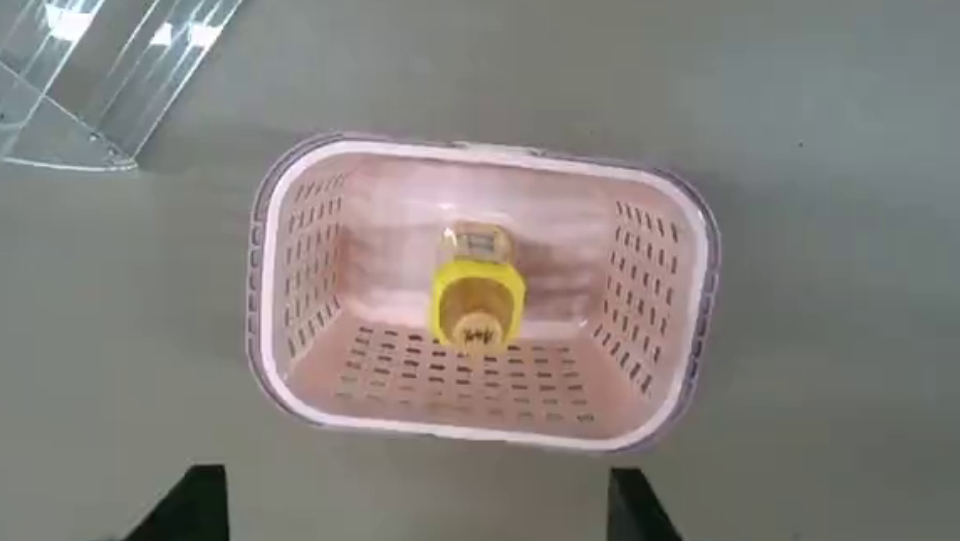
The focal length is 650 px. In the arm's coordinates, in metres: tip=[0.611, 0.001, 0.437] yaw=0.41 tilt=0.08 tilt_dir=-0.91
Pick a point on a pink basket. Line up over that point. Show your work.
Pink basket: at (615, 241)
Where the gripper would land: (445, 224)
Offset right in the picture ≈ 0.147 m
Offset up in the picture ≈ -0.013 m
Picture right, in the arm's axes = (cos(yaw), sin(yaw)) = (cos(0.41), sin(0.41)) = (0.917, 0.399)
Picture up, in the arm's axes = (-sin(yaw), cos(yaw)) = (-0.399, 0.917)
Move = offset right * picture right + offset up * picture up = 0.147 * (0.917, 0.399) + (-0.013) * (-0.399, 0.917) = (0.140, 0.047) m
Goal = tip + move = (0.611, 0.001) + (0.140, 0.047) = (0.751, 0.048) m
Length of the move = sqrt(0.140^2 + 0.047^2) = 0.148 m
Lined up to begin with (within 0.02 m)? 0.148 >= 0.02, so no
